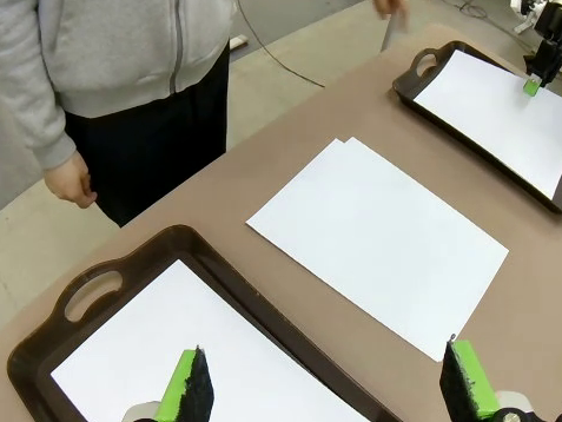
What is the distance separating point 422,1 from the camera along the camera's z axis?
2.816 m

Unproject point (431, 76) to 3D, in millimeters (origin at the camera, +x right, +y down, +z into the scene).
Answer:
(288, -264, 761)

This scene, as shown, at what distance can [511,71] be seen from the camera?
0.815 m

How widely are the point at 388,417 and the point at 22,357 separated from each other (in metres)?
0.409

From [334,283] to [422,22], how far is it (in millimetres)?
2678

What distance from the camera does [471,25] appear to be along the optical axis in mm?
2722

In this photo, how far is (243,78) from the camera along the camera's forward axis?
6.830 ft

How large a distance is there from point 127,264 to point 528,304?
52.7cm

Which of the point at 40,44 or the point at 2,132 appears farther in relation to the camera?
the point at 2,132

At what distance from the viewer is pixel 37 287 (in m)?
1.351

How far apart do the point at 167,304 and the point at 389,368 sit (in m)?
0.265

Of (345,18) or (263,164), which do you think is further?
(345,18)

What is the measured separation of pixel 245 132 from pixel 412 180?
1344mm

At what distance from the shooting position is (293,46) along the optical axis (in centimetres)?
226.9

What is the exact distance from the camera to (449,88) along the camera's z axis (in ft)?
2.450

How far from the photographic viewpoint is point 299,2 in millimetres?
2429

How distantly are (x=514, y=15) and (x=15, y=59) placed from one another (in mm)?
3701

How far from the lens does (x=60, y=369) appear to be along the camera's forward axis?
1.355 feet

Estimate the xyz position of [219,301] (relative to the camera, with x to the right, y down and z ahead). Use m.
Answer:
(-0.071, 0.103, 0.480)

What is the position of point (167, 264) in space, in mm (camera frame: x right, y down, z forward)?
(-137, 64, 501)

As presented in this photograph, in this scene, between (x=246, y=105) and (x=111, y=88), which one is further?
(x=246, y=105)

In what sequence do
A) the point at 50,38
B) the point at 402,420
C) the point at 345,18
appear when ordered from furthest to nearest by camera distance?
the point at 345,18 > the point at 50,38 > the point at 402,420

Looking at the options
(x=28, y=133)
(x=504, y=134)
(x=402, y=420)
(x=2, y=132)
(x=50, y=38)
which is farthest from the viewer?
(x=2, y=132)
